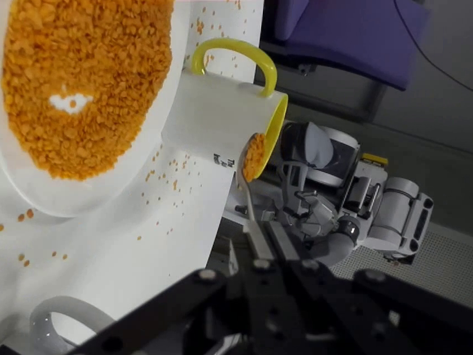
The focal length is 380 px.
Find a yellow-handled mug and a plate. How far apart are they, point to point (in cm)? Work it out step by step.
Yellow-handled mug: pixel (227, 110), depth ≈ 32.3 cm
Plate: pixel (64, 198), depth ≈ 22.6 cm
Offset in the image plane ≈ 13.1 cm
Depth offset = 32.3 - 22.6 = 9.7 cm
Total distance = sqrt(offset in the image plane^2 + depth offset^2) = sqrt(13.1^2 + 9.7^2) = 16.3 cm
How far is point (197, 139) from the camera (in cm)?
34.2
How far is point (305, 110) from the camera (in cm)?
264.4
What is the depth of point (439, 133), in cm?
245.8
